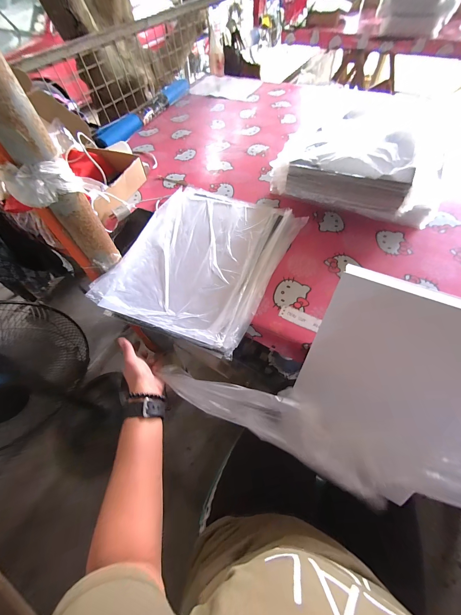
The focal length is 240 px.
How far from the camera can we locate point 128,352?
0.433m

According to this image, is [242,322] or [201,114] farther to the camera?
[201,114]

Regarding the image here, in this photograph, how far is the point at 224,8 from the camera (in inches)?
48.16

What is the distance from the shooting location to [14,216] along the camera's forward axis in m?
0.623

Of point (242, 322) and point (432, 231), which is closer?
point (242, 322)

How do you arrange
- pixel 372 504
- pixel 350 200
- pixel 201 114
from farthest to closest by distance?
pixel 201 114 > pixel 350 200 > pixel 372 504

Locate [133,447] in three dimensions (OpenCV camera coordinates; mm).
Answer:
(-137, 197, 344)

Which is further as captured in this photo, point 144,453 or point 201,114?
point 201,114

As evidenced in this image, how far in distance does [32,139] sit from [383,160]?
23.94 inches

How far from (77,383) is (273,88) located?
5.524ft

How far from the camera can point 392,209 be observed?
526mm

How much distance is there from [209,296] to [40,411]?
1151 millimetres

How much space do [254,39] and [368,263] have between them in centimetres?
174.8

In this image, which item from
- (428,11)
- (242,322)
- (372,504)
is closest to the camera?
(372,504)

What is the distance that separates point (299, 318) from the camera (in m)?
0.489

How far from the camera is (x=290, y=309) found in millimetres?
501

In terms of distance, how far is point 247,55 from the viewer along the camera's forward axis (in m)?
1.481

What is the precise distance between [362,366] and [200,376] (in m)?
0.949

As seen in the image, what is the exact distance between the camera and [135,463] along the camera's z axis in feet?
1.092

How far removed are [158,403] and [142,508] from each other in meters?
0.130

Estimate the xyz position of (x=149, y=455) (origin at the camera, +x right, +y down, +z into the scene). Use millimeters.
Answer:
(-116, 212, 350)

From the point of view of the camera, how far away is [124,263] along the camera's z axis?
526 mm

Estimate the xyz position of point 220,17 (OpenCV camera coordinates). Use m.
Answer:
(-0.050, -1.459, 1.227)
